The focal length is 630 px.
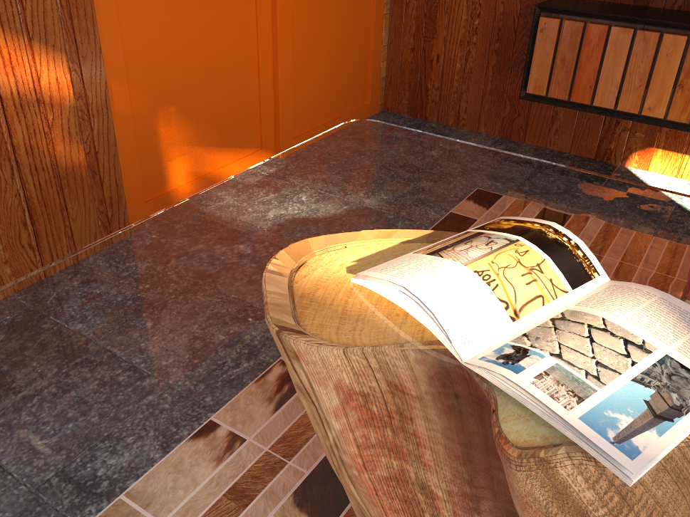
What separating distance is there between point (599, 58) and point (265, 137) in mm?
1401

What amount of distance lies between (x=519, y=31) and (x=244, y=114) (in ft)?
4.44

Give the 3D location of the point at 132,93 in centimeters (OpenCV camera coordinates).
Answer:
(-71, -55, 210)

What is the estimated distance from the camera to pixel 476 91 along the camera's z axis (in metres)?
3.18

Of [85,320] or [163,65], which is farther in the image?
[163,65]

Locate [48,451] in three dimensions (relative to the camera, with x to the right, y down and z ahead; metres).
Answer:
(-0.28, 0.18, 0.60)

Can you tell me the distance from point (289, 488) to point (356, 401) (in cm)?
13

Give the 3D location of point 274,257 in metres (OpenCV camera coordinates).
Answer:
(-0.10, 0.00, 0.92)

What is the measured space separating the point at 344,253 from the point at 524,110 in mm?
2428

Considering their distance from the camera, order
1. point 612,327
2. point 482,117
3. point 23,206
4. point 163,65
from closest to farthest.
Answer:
point 612,327, point 23,206, point 163,65, point 482,117

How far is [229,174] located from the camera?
2.63m

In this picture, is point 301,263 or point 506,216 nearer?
point 301,263

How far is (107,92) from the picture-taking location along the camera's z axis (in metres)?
1.95

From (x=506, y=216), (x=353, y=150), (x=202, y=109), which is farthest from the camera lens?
(x=202, y=109)

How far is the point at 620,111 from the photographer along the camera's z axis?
2571 millimetres

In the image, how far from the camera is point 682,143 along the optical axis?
2.76m

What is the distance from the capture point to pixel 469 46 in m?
3.10

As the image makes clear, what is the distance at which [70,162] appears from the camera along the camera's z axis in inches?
75.4

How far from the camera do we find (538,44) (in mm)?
2608

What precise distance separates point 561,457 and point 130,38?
1.90 meters

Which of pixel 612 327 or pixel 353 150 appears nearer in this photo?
pixel 612 327

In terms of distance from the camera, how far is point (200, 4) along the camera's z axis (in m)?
2.23

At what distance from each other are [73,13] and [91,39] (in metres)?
0.09
